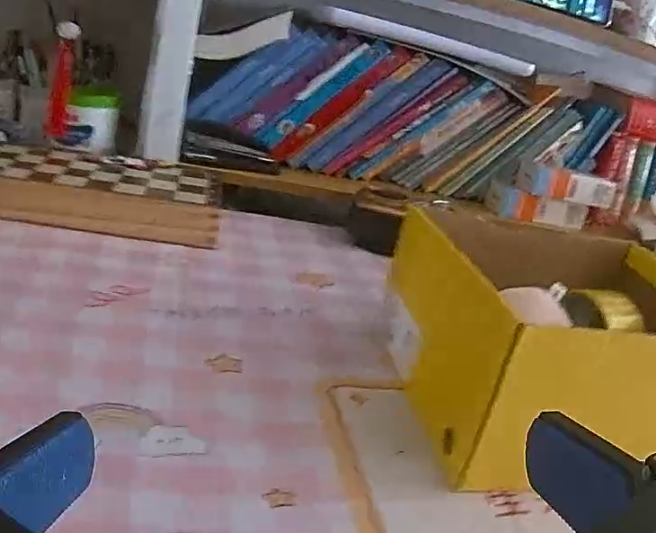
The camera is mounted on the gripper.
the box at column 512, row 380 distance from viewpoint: 14.3 in
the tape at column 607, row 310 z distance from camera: 20.7 in
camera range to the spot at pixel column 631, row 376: 15.0 in
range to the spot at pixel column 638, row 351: 14.7 in
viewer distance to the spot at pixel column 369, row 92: 34.7 in
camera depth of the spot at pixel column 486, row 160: 37.0 in
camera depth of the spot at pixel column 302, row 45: 33.4 in
